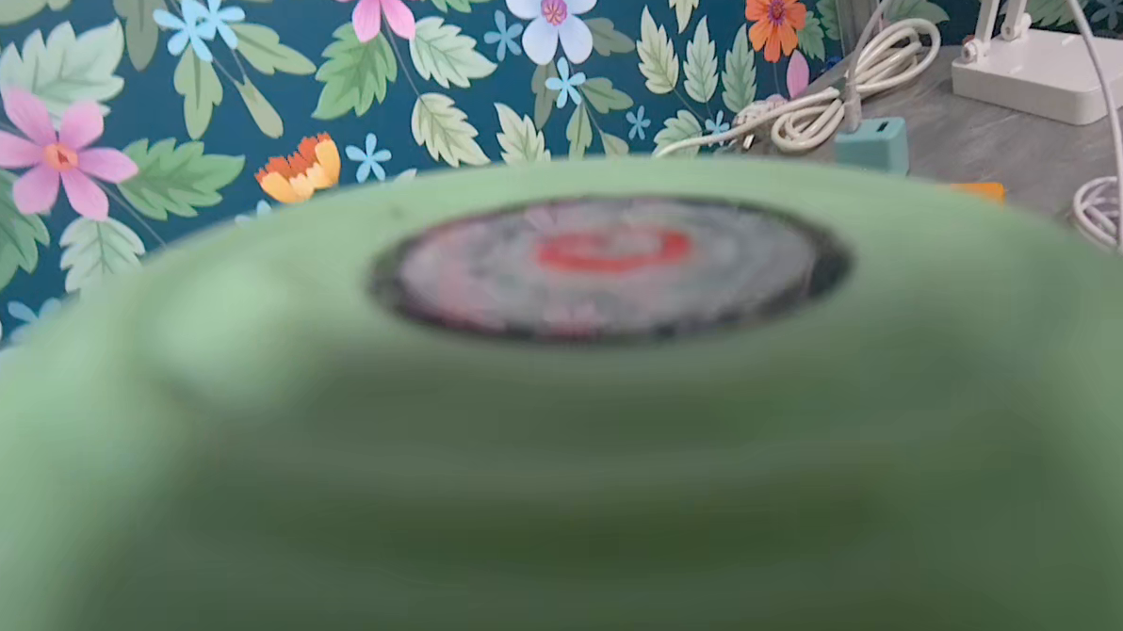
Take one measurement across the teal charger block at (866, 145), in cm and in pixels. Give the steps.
Real span ≈ 4.5 cm
Edge pixels: (835, 145), (907, 145)
Apparent span = 907 - 835 = 72 px
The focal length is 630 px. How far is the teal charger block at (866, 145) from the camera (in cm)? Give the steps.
Depth = focal length × real span / apparent span = 630 × 4.5 / 72 = 39.4 cm
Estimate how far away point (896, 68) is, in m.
0.606
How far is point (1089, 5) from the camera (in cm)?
58.2
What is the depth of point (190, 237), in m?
0.447
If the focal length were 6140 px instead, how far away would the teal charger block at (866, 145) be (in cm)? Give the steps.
Depth = focal length × real span / apparent span = 6140 × 4.5 / 72 = 383.8 cm
